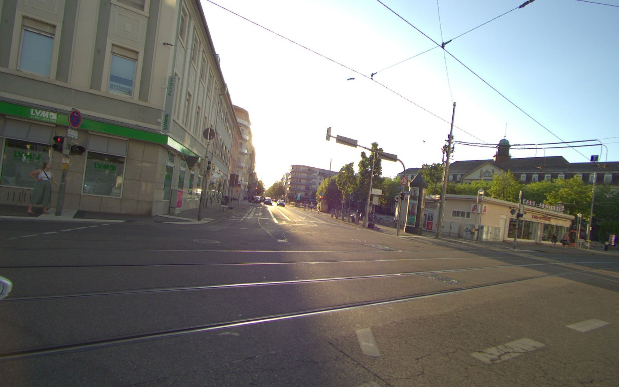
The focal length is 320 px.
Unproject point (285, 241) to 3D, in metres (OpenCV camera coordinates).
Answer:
(-0.98, 1.47, 12.30)

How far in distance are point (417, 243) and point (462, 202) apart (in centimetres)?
1398

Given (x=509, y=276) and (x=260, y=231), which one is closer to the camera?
(x=509, y=276)

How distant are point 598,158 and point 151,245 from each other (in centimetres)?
2138

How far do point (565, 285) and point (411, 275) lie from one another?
536cm

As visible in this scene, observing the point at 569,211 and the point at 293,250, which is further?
the point at 569,211

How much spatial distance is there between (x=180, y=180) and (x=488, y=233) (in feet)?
88.8

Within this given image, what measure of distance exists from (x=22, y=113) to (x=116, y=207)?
4.62 metres

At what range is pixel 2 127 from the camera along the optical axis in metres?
11.9

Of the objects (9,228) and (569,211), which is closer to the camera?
(9,228)

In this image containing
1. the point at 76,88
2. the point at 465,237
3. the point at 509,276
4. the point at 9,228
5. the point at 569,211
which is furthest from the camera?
the point at 569,211

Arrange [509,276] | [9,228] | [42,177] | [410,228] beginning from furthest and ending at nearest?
1. [410,228]
2. [42,177]
3. [509,276]
4. [9,228]

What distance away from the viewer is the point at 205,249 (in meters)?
8.63

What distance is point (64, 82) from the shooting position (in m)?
12.8

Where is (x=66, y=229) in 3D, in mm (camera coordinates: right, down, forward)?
(-7166, 769, 9321)

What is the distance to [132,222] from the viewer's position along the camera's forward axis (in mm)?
12791

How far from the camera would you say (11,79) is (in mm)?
11992

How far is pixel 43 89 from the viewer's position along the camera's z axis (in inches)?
492

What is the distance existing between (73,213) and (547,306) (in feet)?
53.3

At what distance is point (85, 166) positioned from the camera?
13348 millimetres

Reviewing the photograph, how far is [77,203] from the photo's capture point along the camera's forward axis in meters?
13.3

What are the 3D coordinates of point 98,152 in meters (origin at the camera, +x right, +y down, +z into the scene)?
(-8.76, -1.98, 13.10)

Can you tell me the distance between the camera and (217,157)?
32.8 metres
